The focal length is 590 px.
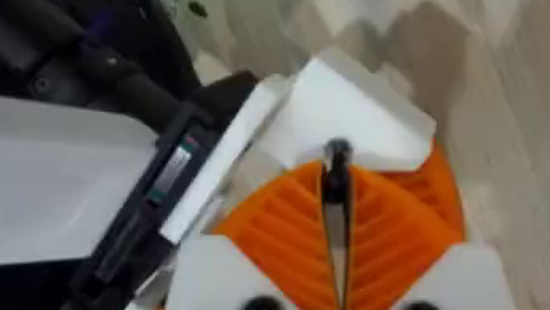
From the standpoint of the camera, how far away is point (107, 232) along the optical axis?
0.716ft

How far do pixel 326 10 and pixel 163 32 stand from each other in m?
0.12

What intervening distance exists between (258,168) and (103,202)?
0.746ft

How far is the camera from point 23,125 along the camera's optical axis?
0.565 feet

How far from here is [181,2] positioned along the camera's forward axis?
40.7 cm

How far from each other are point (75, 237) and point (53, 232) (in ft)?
0.03

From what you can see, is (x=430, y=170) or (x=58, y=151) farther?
(x=430, y=170)

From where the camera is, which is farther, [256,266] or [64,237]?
[64,237]

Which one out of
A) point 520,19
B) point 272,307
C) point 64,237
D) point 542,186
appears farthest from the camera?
point 542,186

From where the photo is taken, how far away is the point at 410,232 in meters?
0.16

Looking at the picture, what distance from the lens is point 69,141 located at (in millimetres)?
180

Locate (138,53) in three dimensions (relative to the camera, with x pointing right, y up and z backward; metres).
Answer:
(-0.093, 0.070, -0.414)

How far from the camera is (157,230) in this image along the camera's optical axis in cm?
22.1

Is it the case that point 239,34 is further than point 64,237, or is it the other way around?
point 239,34

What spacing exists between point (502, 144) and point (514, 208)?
43 millimetres

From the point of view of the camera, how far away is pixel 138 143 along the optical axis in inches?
7.95

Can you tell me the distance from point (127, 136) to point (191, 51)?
22.8 centimetres

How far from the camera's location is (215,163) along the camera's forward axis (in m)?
0.20

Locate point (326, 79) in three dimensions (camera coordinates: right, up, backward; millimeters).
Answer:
(17, 25, -194)

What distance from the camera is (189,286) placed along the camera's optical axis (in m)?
0.15

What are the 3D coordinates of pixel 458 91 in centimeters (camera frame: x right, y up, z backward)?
(11.1, 3.8, -34.7)

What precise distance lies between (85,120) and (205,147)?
39 millimetres

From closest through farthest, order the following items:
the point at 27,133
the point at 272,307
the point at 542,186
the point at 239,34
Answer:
the point at 272,307
the point at 27,133
the point at 542,186
the point at 239,34
